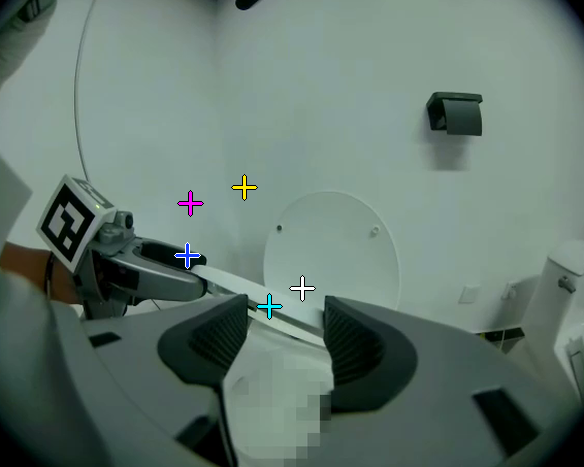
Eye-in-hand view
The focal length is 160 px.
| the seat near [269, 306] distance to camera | 11cm |
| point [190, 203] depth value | 71cm |
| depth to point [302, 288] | 43cm |
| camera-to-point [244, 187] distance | 85cm |
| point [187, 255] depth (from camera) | 20cm |
